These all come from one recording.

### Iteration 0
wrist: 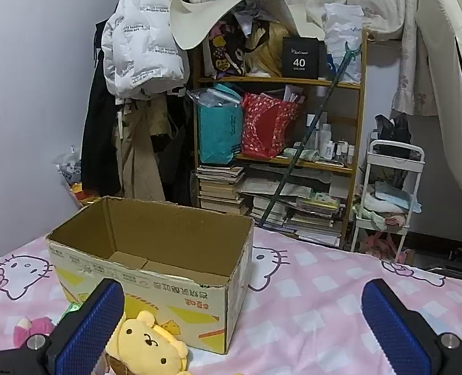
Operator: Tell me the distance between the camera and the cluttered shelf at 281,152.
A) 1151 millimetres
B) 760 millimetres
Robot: A) 1151 millimetres
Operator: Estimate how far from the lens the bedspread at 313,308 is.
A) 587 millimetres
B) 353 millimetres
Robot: B) 353 millimetres
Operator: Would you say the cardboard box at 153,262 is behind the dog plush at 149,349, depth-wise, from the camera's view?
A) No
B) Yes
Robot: B) Yes

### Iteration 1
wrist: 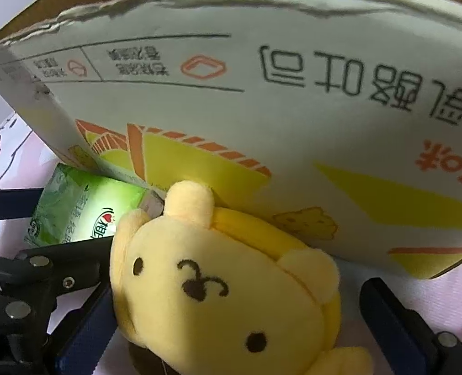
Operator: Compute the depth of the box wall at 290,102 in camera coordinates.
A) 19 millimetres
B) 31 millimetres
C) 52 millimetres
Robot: C) 52 millimetres
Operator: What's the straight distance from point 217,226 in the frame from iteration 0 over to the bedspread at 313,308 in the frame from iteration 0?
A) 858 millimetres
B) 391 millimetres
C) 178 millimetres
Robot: C) 178 millimetres
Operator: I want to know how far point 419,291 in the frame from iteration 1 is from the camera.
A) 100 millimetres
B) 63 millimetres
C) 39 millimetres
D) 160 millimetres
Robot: A) 100 millimetres
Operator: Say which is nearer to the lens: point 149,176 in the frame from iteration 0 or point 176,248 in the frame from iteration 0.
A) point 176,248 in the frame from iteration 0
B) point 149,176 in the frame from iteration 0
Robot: A) point 176,248 in the frame from iteration 0
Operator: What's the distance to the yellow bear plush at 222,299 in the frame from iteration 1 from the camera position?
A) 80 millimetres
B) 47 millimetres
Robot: A) 80 millimetres
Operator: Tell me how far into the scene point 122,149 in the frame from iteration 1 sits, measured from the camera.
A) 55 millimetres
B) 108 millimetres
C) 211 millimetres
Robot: B) 108 millimetres
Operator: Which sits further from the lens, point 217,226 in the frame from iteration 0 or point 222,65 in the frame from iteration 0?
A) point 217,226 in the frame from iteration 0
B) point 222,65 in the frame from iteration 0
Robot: B) point 222,65 in the frame from iteration 0
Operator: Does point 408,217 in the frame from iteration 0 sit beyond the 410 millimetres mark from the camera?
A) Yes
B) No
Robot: A) Yes
